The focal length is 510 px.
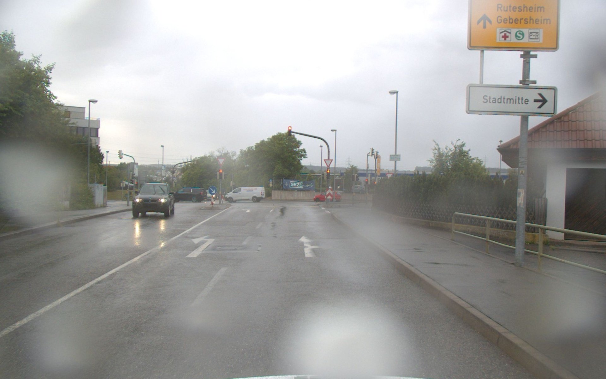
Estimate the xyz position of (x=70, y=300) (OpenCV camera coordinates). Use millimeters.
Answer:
(-3217, 1467, 6894)

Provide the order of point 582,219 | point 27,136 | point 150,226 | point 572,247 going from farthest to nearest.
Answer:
point 27,136 → point 150,226 → point 582,219 → point 572,247

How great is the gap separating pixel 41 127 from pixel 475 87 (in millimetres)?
25168

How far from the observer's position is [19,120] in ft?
88.1

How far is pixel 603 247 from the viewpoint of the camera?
47.1ft

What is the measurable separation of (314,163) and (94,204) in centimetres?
1698

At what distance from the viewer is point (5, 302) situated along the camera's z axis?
6.70m

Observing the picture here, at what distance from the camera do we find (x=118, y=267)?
9.45 m

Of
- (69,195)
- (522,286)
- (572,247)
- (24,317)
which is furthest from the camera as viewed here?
(69,195)

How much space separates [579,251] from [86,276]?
37.7ft

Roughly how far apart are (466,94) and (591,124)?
8634 millimetres

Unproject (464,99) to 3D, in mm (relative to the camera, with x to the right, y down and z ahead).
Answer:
(2788, -1480, 9072)

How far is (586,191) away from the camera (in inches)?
614

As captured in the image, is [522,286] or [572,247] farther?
[572,247]

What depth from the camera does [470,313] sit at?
5.90 metres

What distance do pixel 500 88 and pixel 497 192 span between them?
6.93 meters

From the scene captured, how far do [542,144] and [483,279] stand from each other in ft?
30.3

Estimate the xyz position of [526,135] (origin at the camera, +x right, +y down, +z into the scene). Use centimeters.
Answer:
(684, -150, 1593)

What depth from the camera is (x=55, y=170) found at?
116ft

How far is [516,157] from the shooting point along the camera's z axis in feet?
50.8

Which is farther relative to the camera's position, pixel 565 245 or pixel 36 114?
pixel 36 114

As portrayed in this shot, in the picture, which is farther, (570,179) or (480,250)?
(570,179)

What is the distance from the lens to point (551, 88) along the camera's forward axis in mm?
8995
